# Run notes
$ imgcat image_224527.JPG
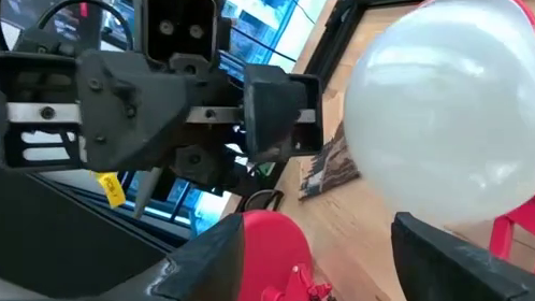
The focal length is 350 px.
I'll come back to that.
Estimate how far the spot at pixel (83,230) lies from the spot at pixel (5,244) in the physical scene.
0.5 meters

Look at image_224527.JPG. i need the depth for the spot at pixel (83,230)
2.5 meters

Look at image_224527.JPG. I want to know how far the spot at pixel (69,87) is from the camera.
0.2 meters

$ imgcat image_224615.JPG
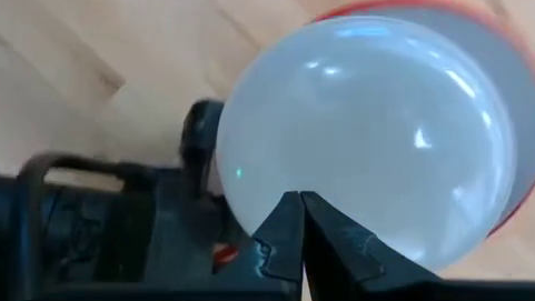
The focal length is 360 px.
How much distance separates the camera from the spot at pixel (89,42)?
0.3 meters

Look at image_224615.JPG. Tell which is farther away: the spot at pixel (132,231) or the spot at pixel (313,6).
the spot at pixel (313,6)

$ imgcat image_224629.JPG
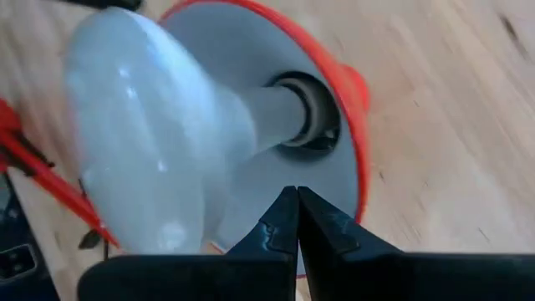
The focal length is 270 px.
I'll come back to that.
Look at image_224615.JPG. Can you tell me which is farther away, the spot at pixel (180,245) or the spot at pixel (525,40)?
the spot at pixel (525,40)

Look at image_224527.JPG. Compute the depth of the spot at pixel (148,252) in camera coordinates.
2.5 meters

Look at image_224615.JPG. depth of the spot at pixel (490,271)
0.3 meters

